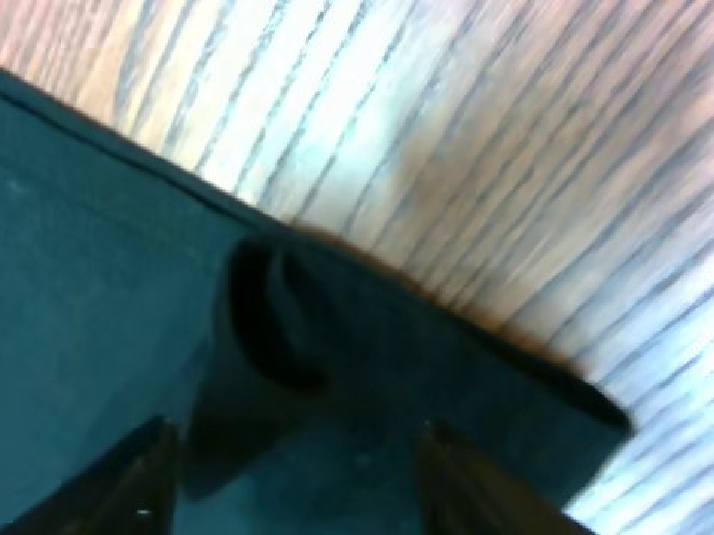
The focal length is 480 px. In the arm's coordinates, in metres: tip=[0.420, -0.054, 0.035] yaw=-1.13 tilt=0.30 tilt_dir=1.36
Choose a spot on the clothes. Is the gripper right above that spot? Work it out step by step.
Clothes: pixel (0, 283)
Going straight down, the gripper lands at: (328, 362)
Gap right in the picture ≈ -0.109 m
Gap up in the picture ≈ 0.014 m
Picture right, in the arm's axes = (cos(yaw), sin(yaw)) = (cos(-1.13), sin(-1.13)) = (0.427, -0.904)
Picture up, in the arm's axes = (-sin(yaw), cos(yaw)) = (0.904, 0.427)
Move = gap right · picture right + gap up · picture up = -0.109 · (0.427, -0.904) + 0.014 · (0.904, 0.427) = (-0.034, 0.105) m
New position = tip + move = (0.420, -0.054) + (-0.034, 0.105) = (0.386, 0.051) m
Distance to move = √((-0.034)² + 0.105²) = 0.110 m
Lined up (within 0.02 m)? 0.110 ≥ 0.02, so no
